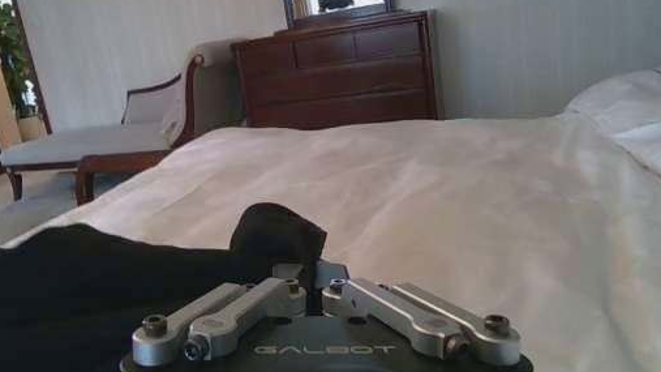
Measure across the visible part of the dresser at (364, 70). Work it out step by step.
Real size ≈ 112.5 cm
Edges: (242, 81), (434, 64)
Size in the image = √((434 - 242)² + (81 - 64)²) = 193 px
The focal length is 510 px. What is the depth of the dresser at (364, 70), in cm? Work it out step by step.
Depth = focal length · real size / size in the image = 510 · 112.5 / 193 = 297.3 cm
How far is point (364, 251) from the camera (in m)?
0.632
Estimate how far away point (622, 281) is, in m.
0.488
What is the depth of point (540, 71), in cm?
296.8
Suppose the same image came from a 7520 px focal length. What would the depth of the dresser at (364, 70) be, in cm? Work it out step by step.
Depth = focal length · real size / size in the image = 7520 · 112.5 / 193 = 4383.4 cm
